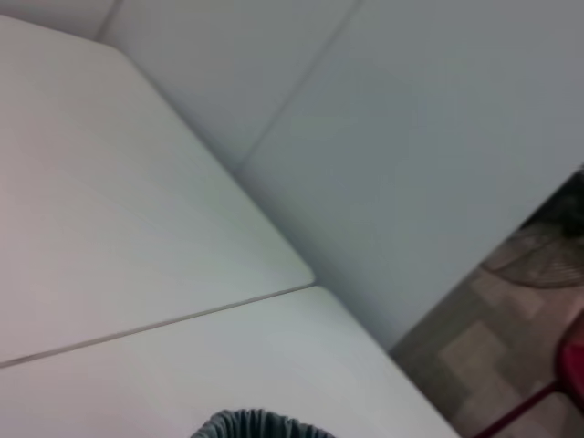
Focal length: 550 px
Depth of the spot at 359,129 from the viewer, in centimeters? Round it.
82 centimeters.
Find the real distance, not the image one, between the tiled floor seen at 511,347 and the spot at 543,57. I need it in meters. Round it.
2.41 meters.
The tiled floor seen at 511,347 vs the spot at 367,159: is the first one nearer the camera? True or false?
False.
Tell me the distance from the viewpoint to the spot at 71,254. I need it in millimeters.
535 millimeters.
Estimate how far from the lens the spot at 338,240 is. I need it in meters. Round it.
0.85 meters.
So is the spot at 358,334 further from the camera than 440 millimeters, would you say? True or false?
True.
